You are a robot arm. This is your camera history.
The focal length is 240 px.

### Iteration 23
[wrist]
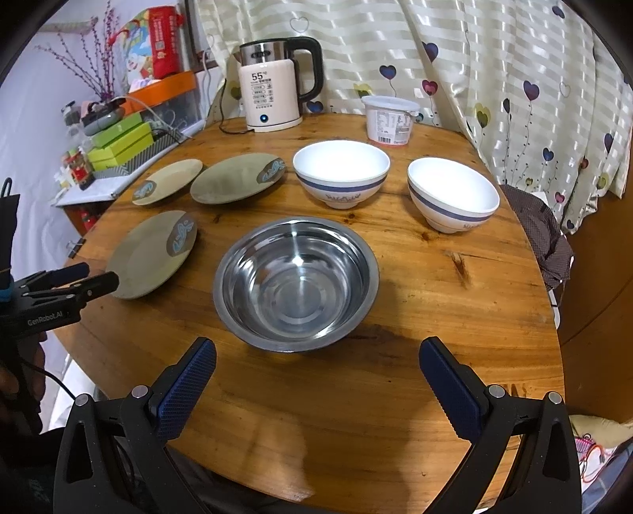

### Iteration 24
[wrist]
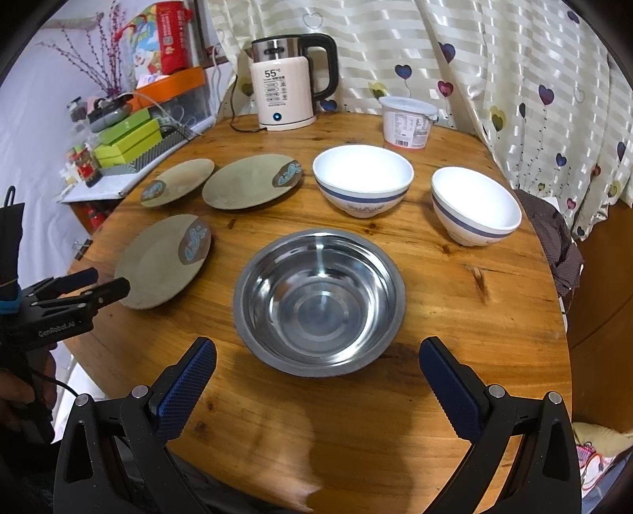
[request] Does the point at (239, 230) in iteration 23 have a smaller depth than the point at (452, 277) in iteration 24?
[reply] No
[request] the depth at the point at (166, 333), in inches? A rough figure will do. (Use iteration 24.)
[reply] 8 in
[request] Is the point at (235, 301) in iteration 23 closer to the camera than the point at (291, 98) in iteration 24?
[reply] Yes
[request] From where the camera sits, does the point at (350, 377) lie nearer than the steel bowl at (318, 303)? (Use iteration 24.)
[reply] Yes
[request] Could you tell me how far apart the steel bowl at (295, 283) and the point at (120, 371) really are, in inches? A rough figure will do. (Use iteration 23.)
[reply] 8 in
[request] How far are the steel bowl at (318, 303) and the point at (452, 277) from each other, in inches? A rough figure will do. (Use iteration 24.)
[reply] 5 in
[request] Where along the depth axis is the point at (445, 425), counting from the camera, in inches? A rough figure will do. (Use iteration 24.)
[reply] 5 in
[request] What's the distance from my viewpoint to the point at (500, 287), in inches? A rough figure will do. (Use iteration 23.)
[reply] 8 in
